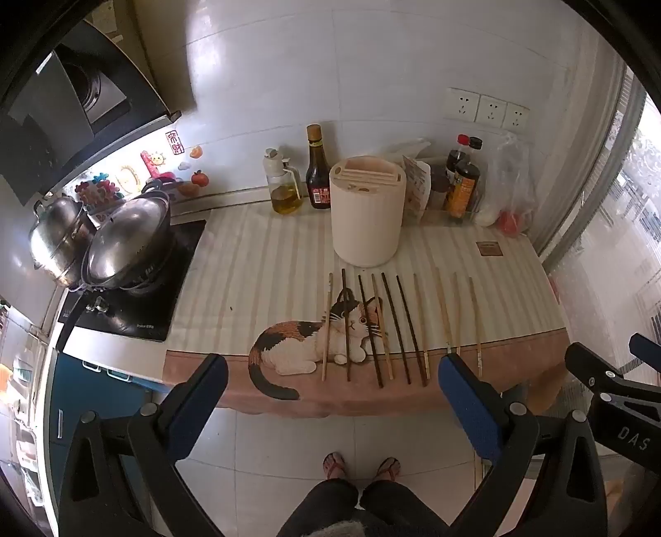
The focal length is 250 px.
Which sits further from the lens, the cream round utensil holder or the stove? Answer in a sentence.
It's the stove.
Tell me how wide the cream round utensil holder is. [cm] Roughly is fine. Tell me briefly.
Just about 15 cm.
